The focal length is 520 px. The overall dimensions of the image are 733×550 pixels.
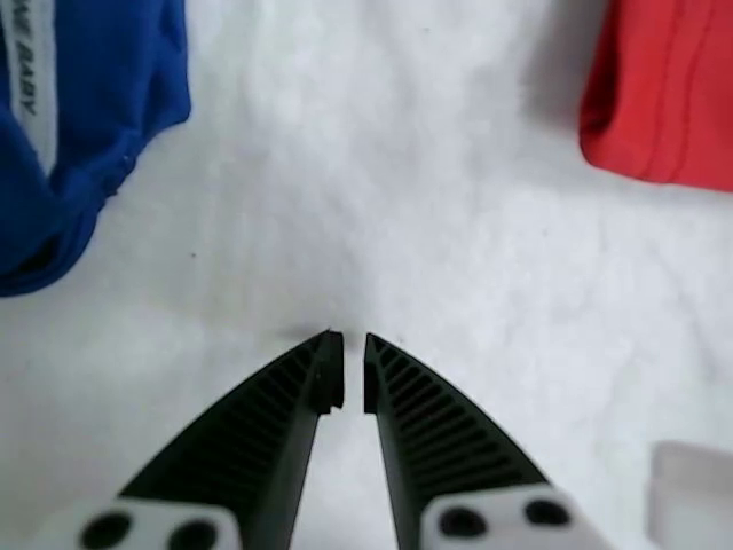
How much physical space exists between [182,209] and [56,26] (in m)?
0.04

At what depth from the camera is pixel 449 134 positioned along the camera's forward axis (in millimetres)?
113

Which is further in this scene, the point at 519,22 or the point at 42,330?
the point at 42,330

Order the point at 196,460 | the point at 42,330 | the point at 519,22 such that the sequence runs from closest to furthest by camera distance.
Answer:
the point at 196,460, the point at 519,22, the point at 42,330

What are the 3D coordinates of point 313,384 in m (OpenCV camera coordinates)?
(-0.011, 0.023, 0.107)

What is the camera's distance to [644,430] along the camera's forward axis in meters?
0.14

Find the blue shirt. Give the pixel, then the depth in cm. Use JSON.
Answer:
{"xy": [79, 138], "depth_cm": 9.9}

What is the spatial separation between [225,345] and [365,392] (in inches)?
1.52

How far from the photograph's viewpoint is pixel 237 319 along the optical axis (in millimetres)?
128

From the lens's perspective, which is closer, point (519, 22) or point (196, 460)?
point (196, 460)

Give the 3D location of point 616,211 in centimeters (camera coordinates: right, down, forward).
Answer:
(5.6, -1.5, 11.7)

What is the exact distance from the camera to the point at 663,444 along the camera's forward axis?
0.14 m

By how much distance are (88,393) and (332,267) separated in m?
0.07

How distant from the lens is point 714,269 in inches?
4.76

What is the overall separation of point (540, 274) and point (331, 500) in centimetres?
8.4

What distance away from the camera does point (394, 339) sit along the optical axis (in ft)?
0.42

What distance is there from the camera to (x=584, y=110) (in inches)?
3.96

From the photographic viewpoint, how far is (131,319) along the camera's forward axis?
0.422 ft
